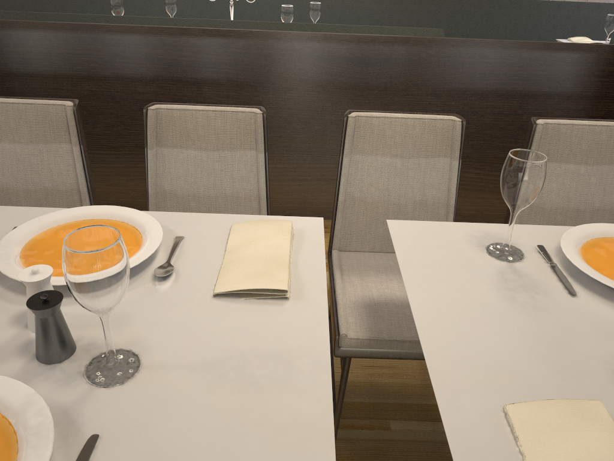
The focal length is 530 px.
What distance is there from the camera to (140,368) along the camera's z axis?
0.81 meters

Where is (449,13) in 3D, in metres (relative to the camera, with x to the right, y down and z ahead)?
(1.21, -1.65, 4.50)

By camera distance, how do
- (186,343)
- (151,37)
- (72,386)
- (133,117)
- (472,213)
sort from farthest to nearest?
(472,213)
(133,117)
(151,37)
(186,343)
(72,386)

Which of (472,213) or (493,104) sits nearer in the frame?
(493,104)

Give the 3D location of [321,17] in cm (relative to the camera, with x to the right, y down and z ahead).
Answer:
(12, -162, 451)

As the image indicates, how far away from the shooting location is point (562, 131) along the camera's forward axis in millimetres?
1599

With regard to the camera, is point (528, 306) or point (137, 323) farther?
point (528, 306)

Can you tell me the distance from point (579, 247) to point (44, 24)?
2.43 metres

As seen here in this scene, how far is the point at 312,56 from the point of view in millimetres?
2528

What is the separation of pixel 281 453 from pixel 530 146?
1267 mm

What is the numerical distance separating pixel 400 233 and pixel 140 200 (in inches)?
78.1

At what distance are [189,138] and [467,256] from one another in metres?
0.89

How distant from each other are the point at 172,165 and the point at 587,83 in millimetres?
2069

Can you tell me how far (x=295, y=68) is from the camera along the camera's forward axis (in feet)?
8.38

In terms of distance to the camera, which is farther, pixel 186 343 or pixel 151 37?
pixel 151 37

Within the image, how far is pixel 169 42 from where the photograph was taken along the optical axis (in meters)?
2.50

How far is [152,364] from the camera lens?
2.71 ft

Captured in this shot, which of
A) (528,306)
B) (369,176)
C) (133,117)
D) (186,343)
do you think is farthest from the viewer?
(133,117)

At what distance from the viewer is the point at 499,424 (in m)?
0.75

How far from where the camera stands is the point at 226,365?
831 mm

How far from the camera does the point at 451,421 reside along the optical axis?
0.75m

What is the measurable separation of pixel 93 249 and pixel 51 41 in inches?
83.8

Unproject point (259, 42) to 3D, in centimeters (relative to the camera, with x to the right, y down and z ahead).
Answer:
(-22, -78, 250)
